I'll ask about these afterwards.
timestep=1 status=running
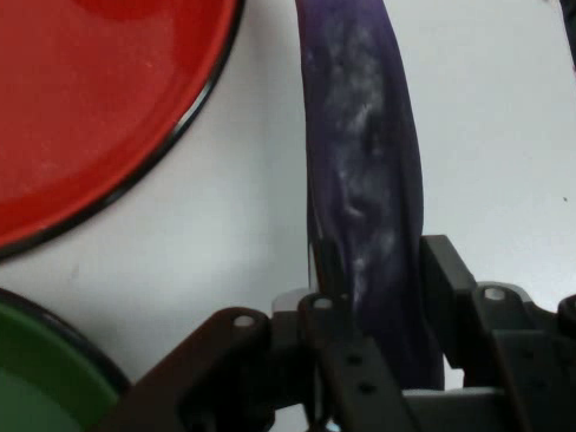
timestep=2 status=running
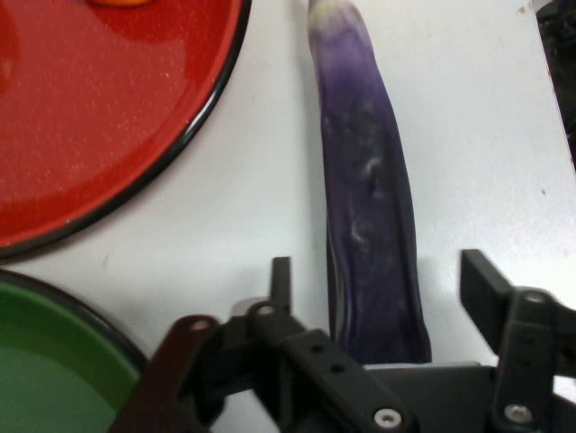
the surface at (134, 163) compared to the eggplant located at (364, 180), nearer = eggplant located at (364, 180)
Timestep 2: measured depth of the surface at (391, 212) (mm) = 206
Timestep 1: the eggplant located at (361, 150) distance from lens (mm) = 196
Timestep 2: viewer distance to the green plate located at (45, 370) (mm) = 223
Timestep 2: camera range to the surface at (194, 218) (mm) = 244
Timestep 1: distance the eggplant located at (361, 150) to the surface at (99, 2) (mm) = 166
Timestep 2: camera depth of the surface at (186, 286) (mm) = 238
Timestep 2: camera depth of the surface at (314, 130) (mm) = 246
